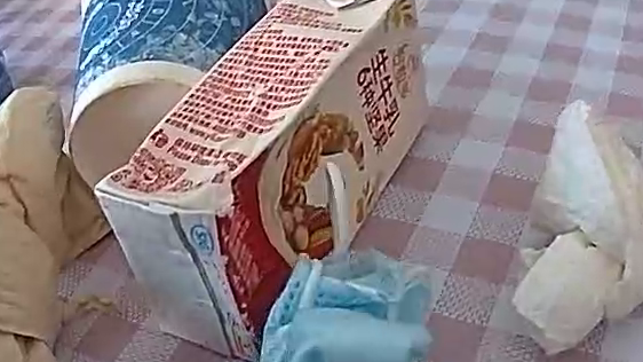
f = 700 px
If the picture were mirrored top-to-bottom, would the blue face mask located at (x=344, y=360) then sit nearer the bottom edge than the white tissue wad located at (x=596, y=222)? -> No.
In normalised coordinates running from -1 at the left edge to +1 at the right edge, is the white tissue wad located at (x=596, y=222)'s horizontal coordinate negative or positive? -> Positive.
